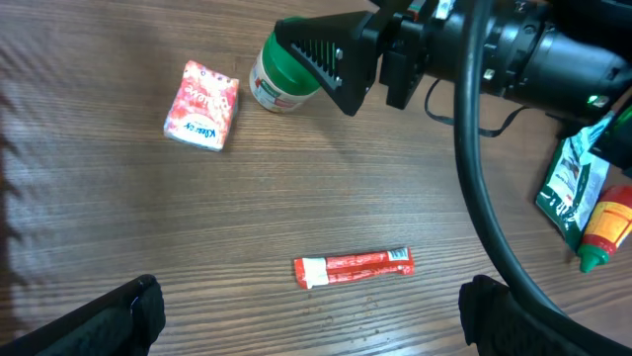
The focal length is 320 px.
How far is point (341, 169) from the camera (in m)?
0.385
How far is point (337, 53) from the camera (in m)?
0.198
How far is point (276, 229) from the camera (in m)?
0.345
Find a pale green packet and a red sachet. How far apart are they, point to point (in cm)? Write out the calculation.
Pale green packet: at (567, 197), depth: about 52.7 cm
Red sachet: at (321, 271), depth: about 34.9 cm
Difference across the image: about 41.8 cm
Depth difference = 52.7 - 34.9 = 17.8 cm
Distance = sqrt(difference across the image^2 + depth difference^2) = sqrt(41.8^2 + 17.8^2) = 45.4 cm
